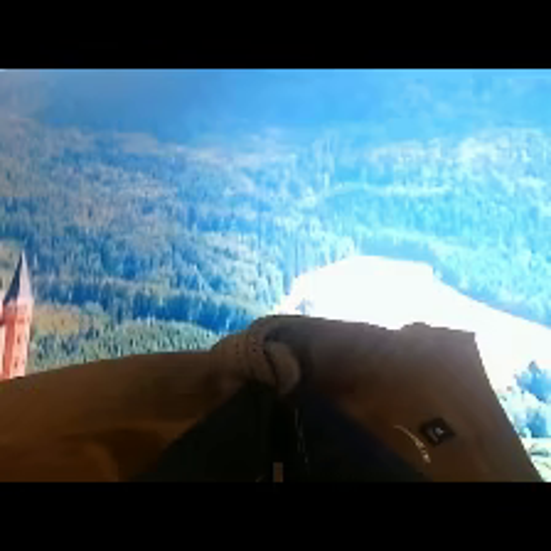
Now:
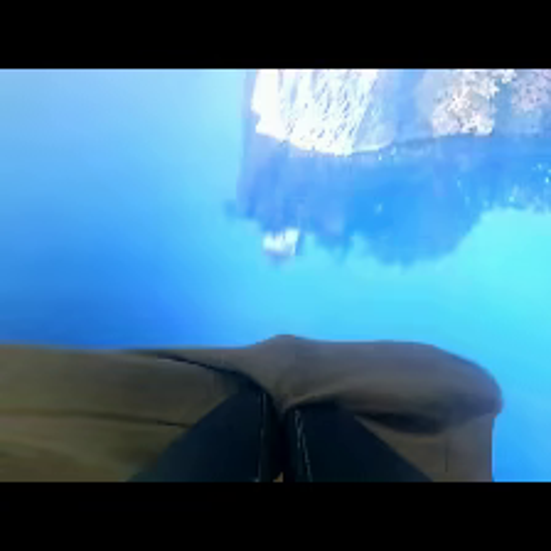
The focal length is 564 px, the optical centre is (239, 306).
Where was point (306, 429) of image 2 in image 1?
on the gripper
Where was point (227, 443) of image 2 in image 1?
on the gripper
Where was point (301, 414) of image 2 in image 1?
on the gripper
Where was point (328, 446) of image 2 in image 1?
on the gripper
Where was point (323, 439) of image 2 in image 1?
on the gripper
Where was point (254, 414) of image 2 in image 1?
on the gripper
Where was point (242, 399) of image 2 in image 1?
on the gripper
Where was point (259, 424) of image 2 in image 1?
on the gripper
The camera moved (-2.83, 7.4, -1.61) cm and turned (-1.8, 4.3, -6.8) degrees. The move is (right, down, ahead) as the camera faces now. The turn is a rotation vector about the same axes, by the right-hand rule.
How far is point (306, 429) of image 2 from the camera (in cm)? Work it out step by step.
In image 1: it moves with the camera, so can't triangulate
Estimated depth: about 12.9 cm
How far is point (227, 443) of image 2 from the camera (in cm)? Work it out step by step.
In image 1: it moves with the camera, so can't triangulate
Estimated depth: about 11.5 cm
